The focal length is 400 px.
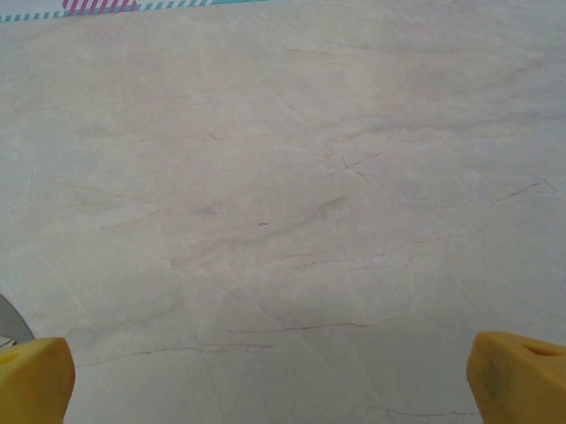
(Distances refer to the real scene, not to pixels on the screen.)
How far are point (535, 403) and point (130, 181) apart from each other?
0.22 meters

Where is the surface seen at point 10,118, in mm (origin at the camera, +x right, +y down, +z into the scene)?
(-206, -71, 288)

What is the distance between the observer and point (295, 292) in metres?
0.18

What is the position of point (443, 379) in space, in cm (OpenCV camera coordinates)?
(6.0, 6.3, 15.3)

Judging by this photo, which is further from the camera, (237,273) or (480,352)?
(237,273)

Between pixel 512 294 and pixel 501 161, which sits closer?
pixel 512 294

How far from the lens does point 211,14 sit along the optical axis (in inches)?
14.24

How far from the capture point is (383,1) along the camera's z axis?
13.61 inches

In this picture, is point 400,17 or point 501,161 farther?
point 400,17

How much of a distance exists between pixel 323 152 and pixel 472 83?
4.53 inches

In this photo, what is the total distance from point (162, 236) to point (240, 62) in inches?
6.58

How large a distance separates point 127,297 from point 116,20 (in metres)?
0.31

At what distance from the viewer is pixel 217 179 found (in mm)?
228

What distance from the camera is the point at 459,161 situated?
22.1 cm

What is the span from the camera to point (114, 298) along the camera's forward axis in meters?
0.18

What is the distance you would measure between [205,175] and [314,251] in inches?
3.26

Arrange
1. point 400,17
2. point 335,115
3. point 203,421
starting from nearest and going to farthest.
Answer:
point 203,421
point 335,115
point 400,17

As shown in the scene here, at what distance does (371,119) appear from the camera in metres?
0.25

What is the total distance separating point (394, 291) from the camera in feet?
0.58

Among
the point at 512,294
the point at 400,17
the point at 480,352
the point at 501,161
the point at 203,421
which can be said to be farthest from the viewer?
the point at 400,17

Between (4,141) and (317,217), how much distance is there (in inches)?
9.10

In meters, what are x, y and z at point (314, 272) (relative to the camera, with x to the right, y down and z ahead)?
(0.015, 0.028, 0.186)

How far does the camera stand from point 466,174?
0.21 meters
